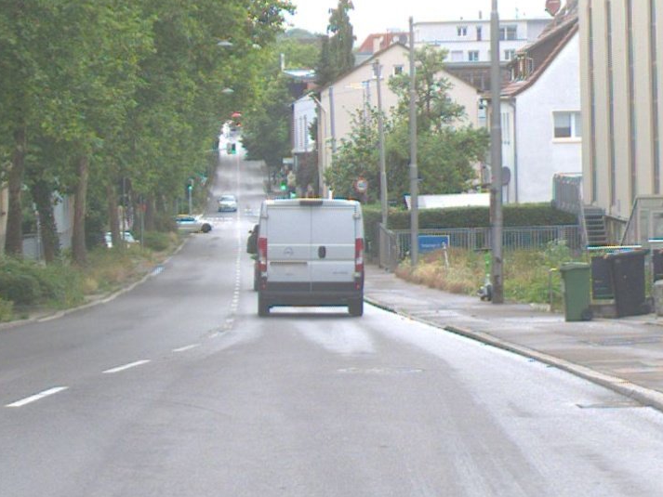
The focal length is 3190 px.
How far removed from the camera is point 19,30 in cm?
5973

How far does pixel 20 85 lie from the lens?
59929mm

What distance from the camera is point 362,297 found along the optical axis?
60820 mm

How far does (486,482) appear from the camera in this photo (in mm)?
17415
